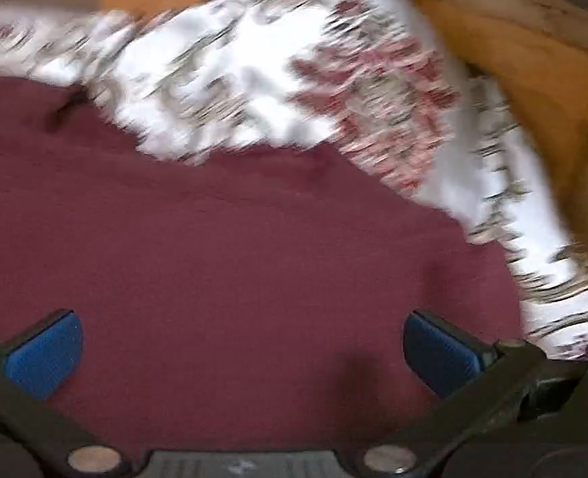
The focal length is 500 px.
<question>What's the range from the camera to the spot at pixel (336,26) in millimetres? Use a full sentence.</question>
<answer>The spot at pixel (336,26) appears at a camera distance of 418 mm.</answer>
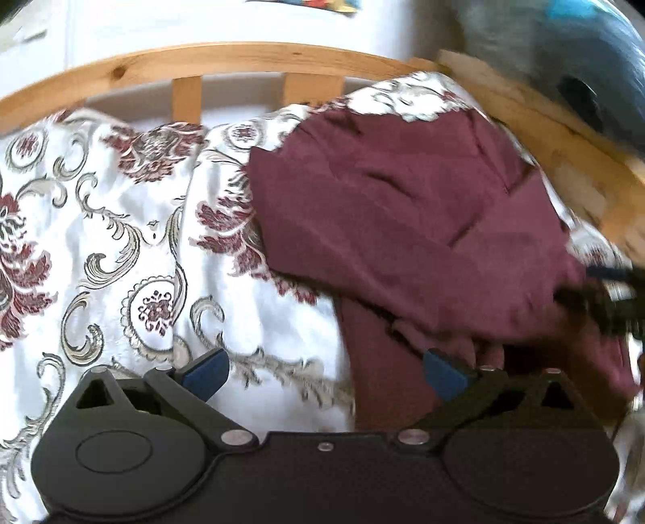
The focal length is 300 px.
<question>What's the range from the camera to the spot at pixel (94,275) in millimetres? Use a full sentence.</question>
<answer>The spot at pixel (94,275) appears at a camera distance of 217 mm.</answer>
